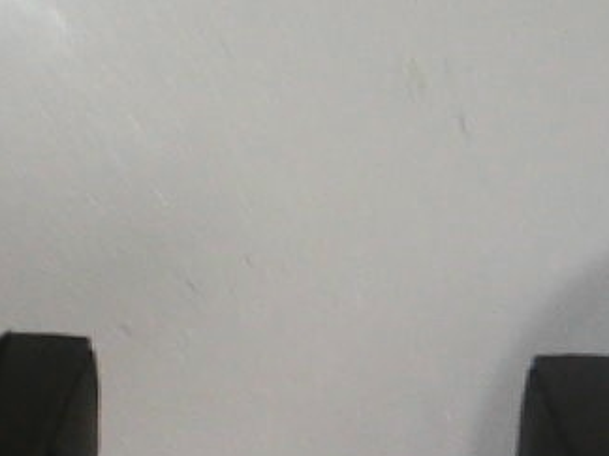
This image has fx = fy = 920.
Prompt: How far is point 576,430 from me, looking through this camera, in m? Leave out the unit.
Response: 0.096

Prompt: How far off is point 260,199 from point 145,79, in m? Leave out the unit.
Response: 0.047

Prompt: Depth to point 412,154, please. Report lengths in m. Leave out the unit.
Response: 0.256

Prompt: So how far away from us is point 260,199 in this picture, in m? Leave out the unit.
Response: 0.256

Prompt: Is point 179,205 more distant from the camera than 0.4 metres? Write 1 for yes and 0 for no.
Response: 0

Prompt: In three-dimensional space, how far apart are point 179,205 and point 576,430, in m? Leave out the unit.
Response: 0.175

